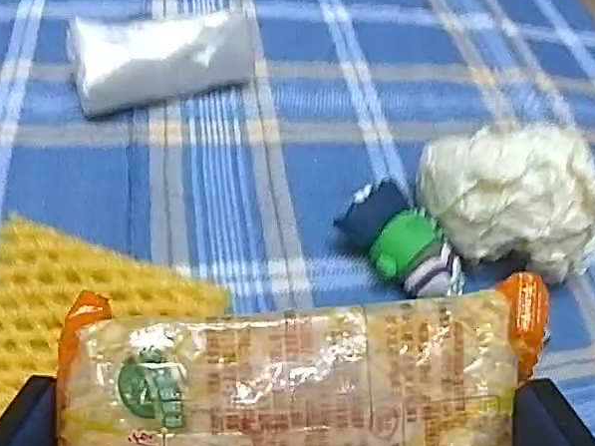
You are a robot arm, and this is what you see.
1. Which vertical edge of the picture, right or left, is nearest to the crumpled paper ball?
right
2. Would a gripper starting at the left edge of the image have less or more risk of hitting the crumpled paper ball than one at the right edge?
less
